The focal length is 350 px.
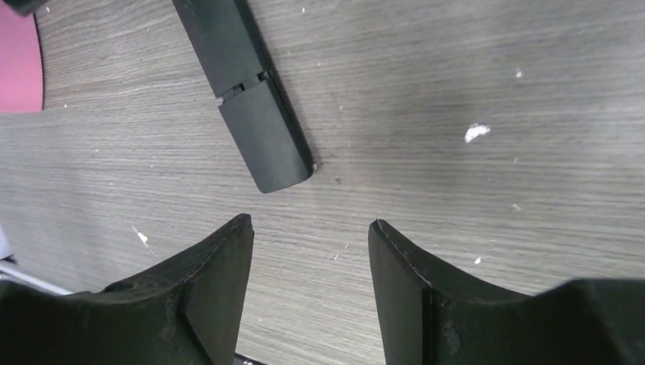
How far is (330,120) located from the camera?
0.595 feet

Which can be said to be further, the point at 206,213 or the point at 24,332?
the point at 206,213

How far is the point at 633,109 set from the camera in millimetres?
125

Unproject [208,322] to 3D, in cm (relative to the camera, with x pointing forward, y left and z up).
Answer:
(8.8, 2.9, -3.5)

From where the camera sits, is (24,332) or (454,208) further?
(454,208)

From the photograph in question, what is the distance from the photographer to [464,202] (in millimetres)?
164

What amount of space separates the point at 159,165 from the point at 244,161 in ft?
0.318

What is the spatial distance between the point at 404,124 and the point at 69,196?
0.344 metres

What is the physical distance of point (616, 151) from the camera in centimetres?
13.1

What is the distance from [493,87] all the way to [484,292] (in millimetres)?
100

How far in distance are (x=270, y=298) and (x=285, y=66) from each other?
6.35 inches

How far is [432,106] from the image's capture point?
0.156 metres

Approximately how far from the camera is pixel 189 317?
7.5cm

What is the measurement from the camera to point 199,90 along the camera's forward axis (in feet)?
0.708

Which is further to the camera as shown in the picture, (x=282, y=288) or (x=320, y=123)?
(x=282, y=288)

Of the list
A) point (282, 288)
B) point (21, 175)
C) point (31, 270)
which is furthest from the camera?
point (31, 270)

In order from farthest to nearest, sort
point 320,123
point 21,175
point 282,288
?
point 21,175 → point 282,288 → point 320,123

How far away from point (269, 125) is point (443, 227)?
0.102 m

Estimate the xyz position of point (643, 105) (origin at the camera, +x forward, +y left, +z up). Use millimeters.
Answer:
(123, -112, 27)

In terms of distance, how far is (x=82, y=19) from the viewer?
0.244m

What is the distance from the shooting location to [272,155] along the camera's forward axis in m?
0.190

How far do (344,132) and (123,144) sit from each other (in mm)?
191

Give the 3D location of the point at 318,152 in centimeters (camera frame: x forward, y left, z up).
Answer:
(19.1, 0.2, 1.6)
